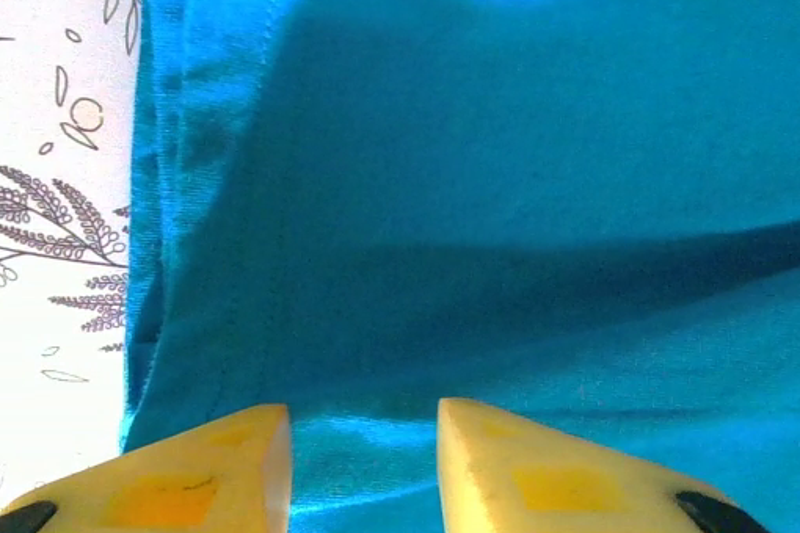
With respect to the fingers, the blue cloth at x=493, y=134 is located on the right.
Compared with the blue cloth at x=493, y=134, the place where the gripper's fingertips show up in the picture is lower.
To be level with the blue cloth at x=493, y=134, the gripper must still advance 4.6 cm.
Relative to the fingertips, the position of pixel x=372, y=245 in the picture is higher.
